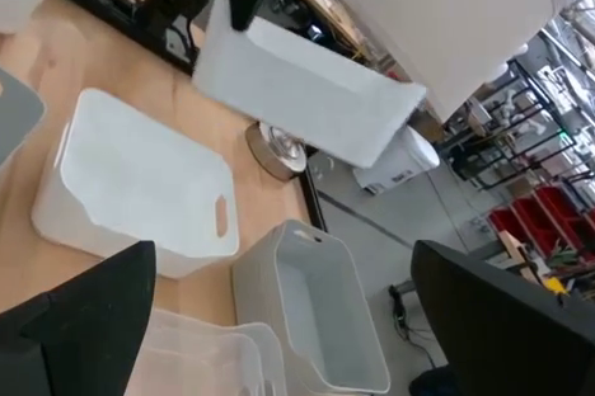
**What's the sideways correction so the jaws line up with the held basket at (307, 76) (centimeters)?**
4.0 cm right

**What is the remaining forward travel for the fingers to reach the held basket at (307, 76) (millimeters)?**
249 mm

